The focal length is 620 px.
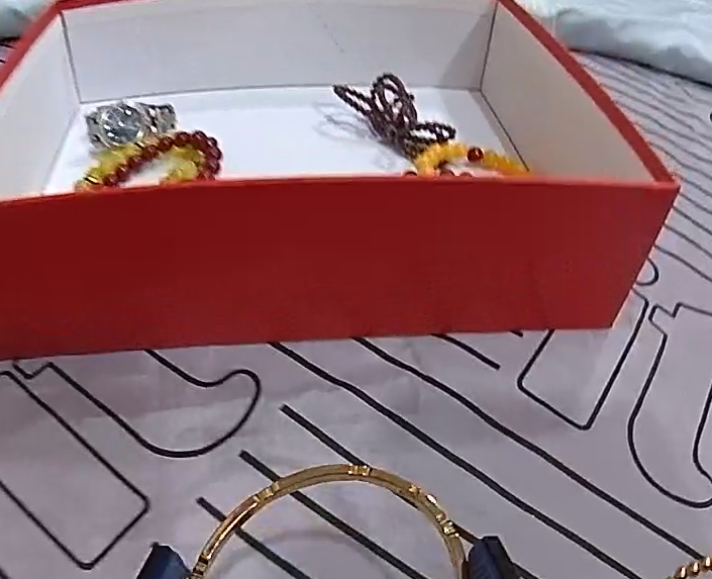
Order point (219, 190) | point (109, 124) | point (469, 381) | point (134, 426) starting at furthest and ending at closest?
point (109, 124) → point (469, 381) → point (134, 426) → point (219, 190)

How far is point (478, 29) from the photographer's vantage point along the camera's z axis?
312mm

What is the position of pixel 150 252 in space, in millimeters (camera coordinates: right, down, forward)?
(-56, -11, 164)

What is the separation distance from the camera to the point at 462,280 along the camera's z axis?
7.42 inches

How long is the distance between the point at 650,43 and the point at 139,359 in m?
0.41

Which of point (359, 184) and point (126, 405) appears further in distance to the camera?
point (126, 405)

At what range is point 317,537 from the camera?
157mm

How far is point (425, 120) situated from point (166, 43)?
0.452 feet

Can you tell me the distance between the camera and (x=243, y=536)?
15.5cm

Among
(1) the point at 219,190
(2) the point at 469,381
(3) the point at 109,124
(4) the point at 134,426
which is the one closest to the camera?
(1) the point at 219,190

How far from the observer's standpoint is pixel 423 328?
0.20 m

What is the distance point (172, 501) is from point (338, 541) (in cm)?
4.8

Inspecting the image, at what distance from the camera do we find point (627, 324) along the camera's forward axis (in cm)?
22.1

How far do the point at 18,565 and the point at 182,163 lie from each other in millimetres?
174

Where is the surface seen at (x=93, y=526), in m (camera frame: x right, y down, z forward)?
(-0.073, 0.064, 0.151)

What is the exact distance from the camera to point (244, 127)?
0.29m

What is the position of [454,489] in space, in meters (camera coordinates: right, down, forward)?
(0.029, 0.056, 0.170)

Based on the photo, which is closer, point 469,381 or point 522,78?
point 469,381

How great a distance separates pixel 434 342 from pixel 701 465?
0.336 ft

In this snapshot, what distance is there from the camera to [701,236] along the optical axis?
0.27 m

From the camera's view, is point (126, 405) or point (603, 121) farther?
point (603, 121)

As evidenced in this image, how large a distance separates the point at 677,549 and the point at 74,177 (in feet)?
0.91

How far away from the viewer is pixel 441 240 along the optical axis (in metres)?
0.17
